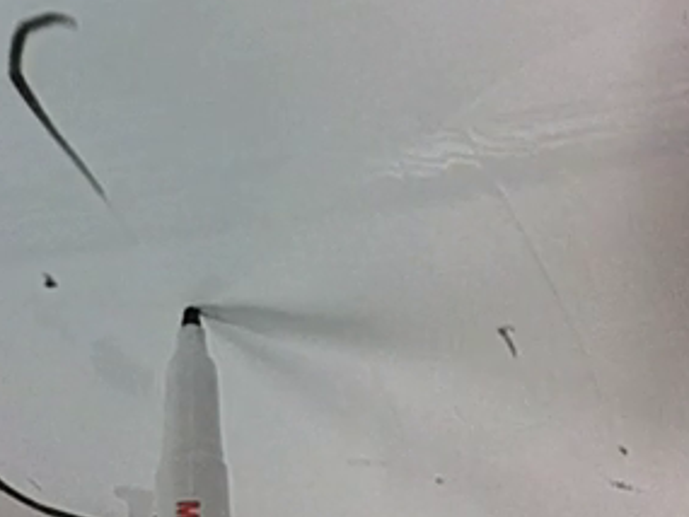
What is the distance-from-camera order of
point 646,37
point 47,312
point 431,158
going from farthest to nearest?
point 47,312 → point 431,158 → point 646,37

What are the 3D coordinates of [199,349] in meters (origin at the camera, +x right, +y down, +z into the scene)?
(-0.023, 0.015, 0.134)

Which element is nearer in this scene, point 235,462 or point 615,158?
point 615,158

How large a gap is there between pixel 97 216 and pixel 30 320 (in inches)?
1.90

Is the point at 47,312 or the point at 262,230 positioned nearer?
the point at 262,230

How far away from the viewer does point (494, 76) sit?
9.6 cm

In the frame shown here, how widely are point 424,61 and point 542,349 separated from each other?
0.06 metres

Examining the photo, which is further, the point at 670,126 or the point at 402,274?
the point at 402,274

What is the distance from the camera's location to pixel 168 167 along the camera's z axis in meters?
0.12

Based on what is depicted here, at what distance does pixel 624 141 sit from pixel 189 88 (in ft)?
0.19

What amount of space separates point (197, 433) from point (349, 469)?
74 millimetres

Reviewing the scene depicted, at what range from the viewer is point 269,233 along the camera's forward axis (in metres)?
0.13

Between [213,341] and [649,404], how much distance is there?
8.0 cm

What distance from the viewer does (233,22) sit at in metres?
0.10

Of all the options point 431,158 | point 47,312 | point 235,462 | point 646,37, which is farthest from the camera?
point 235,462

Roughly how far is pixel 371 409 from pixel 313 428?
0.02 m

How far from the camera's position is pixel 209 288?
14.2cm

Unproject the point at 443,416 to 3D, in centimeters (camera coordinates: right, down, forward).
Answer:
(1.9, 3.0, 15.6)

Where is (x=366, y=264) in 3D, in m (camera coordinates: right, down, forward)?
(0.003, 0.001, 0.128)

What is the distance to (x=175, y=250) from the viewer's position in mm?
135

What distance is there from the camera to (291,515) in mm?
212

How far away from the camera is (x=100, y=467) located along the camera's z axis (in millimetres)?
225

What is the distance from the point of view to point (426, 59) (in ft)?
0.32
